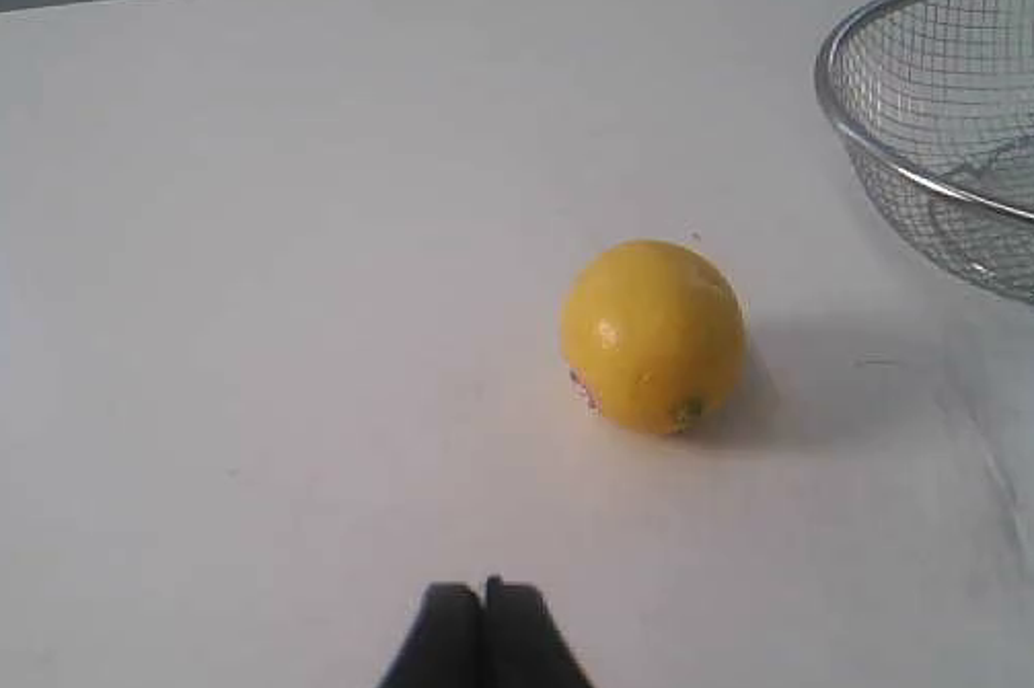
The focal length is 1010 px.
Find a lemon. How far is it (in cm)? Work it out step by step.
Pixel: (650, 315)
Edges: (601, 254), (704, 413)
Size in pixels = √((704 - 601)² + (413 - 254)²) = 189 px
Actual size ≈ 5.9 cm
Distance from the camera = focal length × actual size / size in pixels = 1010 × 5.9 / 189 = 31.5 cm
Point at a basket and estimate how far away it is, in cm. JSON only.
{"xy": [975, 85], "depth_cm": 44.0}
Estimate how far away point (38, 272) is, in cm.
42.4
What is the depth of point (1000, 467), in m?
0.300
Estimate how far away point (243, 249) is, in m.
0.425
